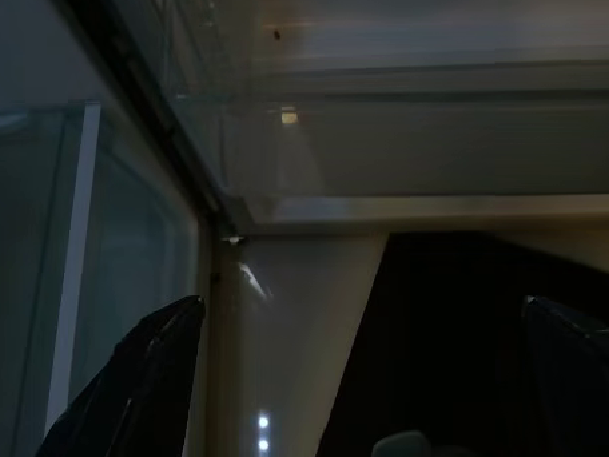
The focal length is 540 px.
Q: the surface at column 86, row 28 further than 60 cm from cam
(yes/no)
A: No
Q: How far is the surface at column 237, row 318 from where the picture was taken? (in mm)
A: 618 mm
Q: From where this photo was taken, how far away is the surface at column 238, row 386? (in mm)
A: 588 mm
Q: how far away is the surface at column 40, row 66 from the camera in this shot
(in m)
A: 0.326 m
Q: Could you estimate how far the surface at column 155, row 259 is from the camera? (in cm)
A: 47.6 cm
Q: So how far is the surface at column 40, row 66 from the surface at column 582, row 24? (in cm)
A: 31.9 cm
